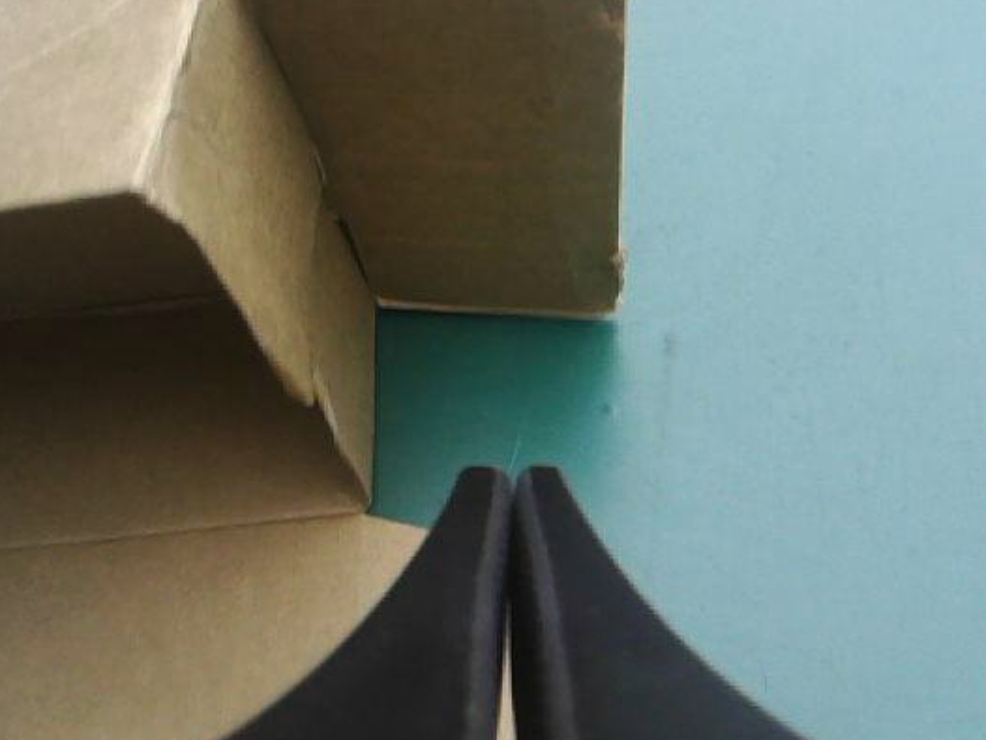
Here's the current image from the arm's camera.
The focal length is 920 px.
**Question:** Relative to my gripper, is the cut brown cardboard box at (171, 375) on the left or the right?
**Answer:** left

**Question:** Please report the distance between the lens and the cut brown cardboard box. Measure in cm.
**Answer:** 37.1

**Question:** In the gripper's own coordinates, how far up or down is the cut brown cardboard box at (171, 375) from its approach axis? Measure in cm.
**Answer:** down by 9.0

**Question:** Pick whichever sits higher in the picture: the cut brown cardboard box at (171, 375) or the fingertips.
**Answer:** the cut brown cardboard box at (171, 375)

